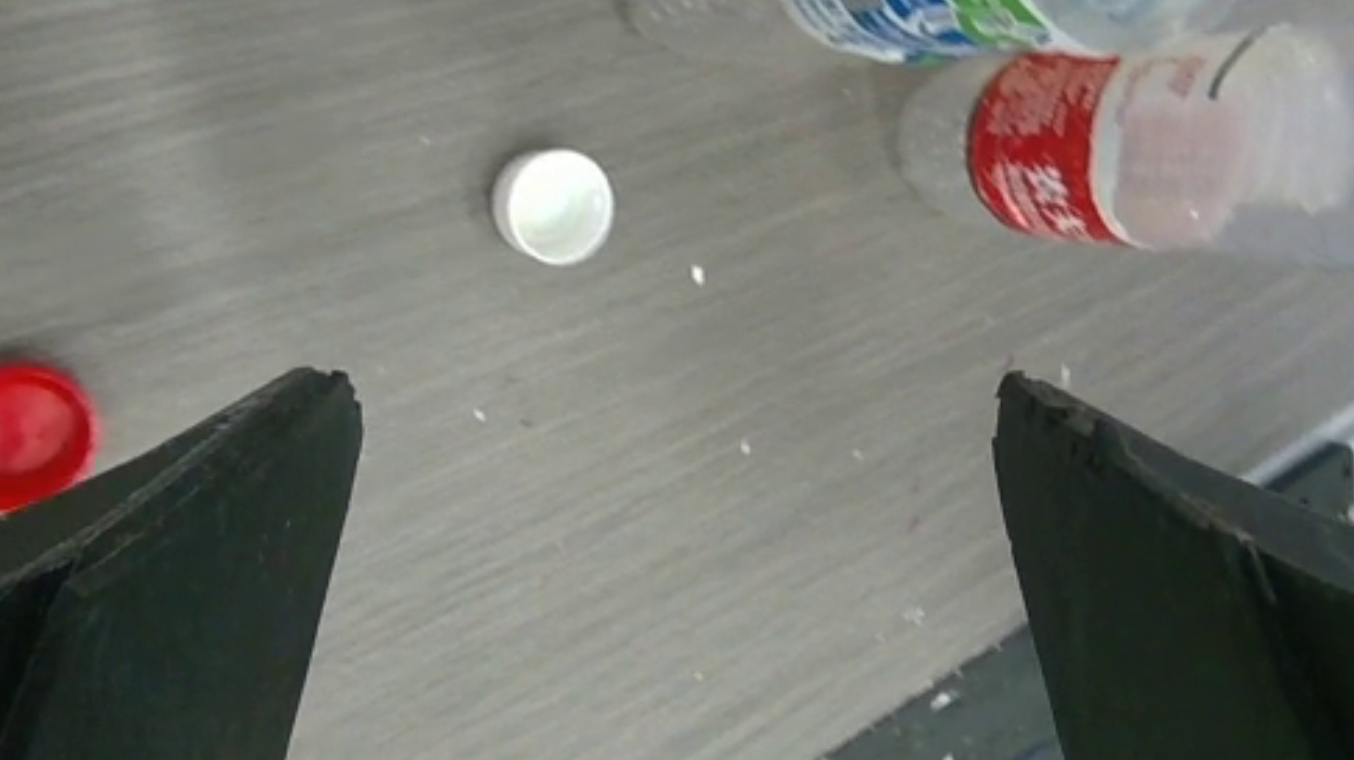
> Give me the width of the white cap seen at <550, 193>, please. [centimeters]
3.4 centimeters.
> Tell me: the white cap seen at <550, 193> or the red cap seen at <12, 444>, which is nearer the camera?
The red cap.
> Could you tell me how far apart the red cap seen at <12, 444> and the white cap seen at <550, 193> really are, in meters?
0.140 meters.
